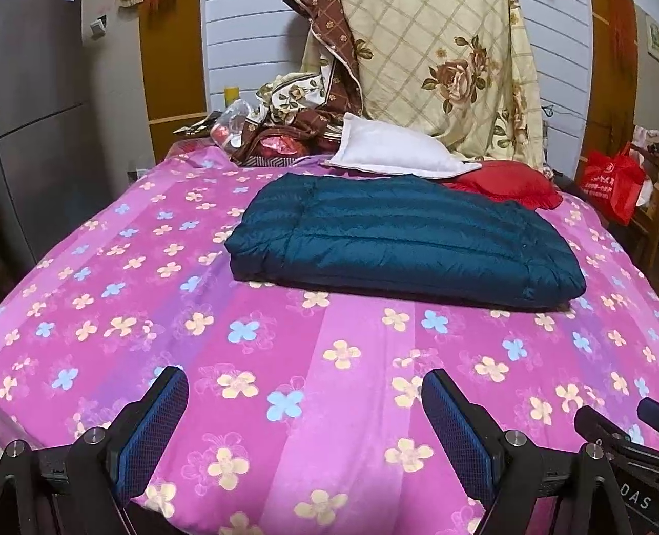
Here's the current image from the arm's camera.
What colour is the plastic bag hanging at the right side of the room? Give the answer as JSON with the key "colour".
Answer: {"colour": "red"}
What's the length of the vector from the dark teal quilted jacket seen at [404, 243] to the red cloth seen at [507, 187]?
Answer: ~0.55 metres
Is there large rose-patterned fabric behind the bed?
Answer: Yes, there is.
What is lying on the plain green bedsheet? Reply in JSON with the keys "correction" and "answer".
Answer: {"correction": "The bedsheet is not plain green; it is pink and purple with flowers.", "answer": "A folded, quilted, padded item and pillows are on it."}
